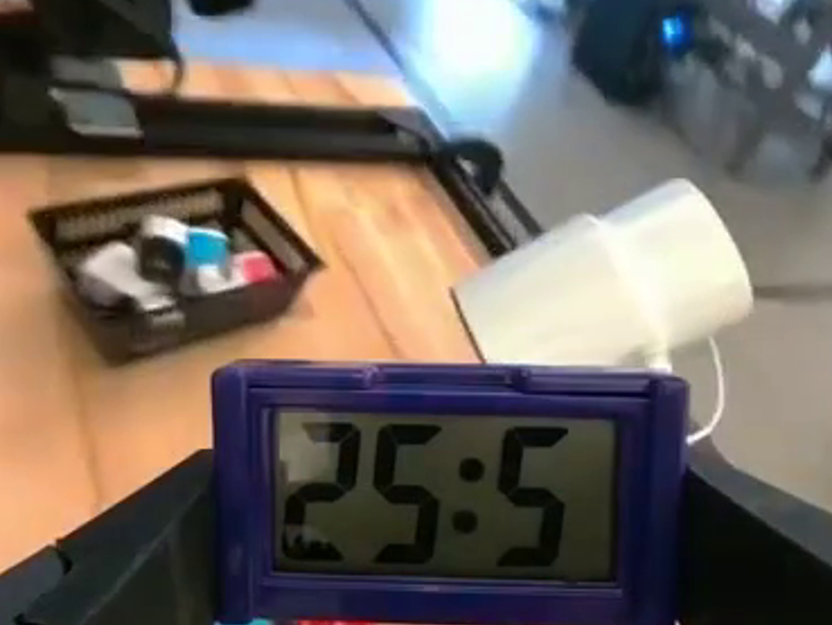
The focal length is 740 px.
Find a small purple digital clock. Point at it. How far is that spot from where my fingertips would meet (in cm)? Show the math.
Where the fingertips would meet: at (454, 485), depth ≈ 10.9 cm
Small purple digital clock: at (445, 499), depth ≈ 9.2 cm
Forward = object depth - fingertip depth = 9.2 - 10.9 = -1.7 cm
Right of the fingertips ≈ -0.3 cm
Down from the fingertips ≈ -0.1 cm
Distance = √(forward² + right² + down²) = √((-1.7)² + (-0.3)² + (-0.1)²) = 1.7 cm
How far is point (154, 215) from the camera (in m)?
0.505
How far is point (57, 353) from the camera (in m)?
0.446
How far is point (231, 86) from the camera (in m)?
0.716
